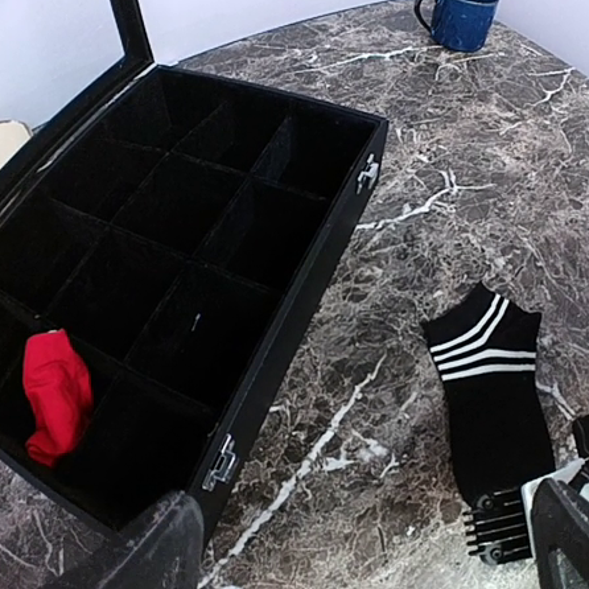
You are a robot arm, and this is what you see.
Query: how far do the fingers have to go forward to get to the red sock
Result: Looking down the gripper's axis, the fingertips are behind the red sock by 12.9 cm.
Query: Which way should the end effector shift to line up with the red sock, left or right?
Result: To line up with the red sock, the gripper must shift left.
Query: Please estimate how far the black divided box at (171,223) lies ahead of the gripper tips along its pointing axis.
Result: In the gripper's forward direction, the gap from the tips to the black divided box measures 27.3 cm.
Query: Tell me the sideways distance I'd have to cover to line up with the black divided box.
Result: The lateral move that lines the hand up with the black divided box is 15.7 cm to the left.
